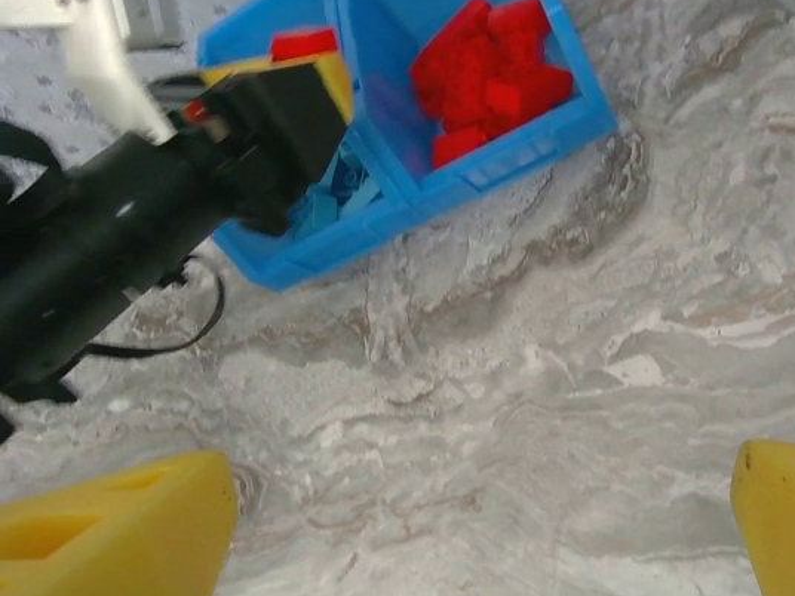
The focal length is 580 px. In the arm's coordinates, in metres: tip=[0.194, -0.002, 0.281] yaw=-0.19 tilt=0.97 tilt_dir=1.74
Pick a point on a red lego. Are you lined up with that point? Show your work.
Red lego: at (304, 42)
Where the gripper would land if lowered straight down: (714, 507)
Offset right in the image ≈ -0.136 m
Offset up in the image ≈ 0.223 m
Image right, in the arm's axes = (cos(yaw), sin(yaw)) = (cos(-0.19), sin(-0.19)) = (0.982, -0.189)
Image up, in the arm's axes = (-sin(yaw), cos(yaw)) = (0.189, 0.982)
Move = offset right × image right + offset up × image up = -0.136 × (0.982, -0.189) + 0.223 × (0.189, 0.982) = (-0.091, 0.245) m
Target = tip + move = (0.194, -0.002) + (-0.091, 0.245) = (0.103, 0.243) m
Length of the move = √((-0.091)² + 0.245²) = 0.261 m
Lined up (within 0.02 m)? 0.261 ≥ 0.02, so no
